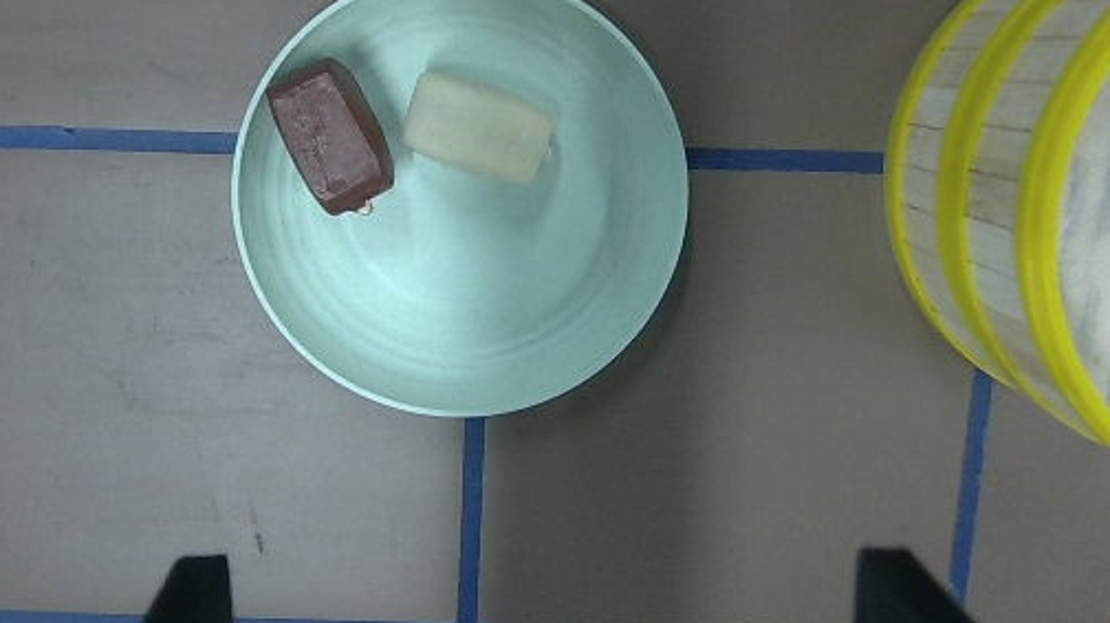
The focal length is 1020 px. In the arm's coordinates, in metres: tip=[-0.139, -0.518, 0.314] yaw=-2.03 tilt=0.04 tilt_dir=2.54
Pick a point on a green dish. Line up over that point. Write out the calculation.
Green dish: pixel (479, 296)
Going straight down, the gripper lands at: (488, 237)
Error right in the picture: about -0.005 m
Error up in the picture: about -0.028 m
Picture right, in the arm's axes = (cos(yaw), sin(yaw)) = (cos(-2.03), sin(-2.03)) = (-0.443, -0.896)
Picture up, in the arm's axes = (-sin(yaw), cos(yaw)) = (0.896, -0.443)
Move = error right * picture right + error up * picture up = -0.005 * (-0.443, -0.896) + (-0.028) * (0.896, -0.443) = (-0.023, 0.017) m
New position = tip + move = (-0.139, -0.518) + (-0.023, 0.017) = (-0.162, -0.501) m
Length of the move = sqrt((-0.023)^2 + 0.017^2) = 0.029 m
Lined up before the move (within 0.02 m)? 0.029 >= 0.02, so no
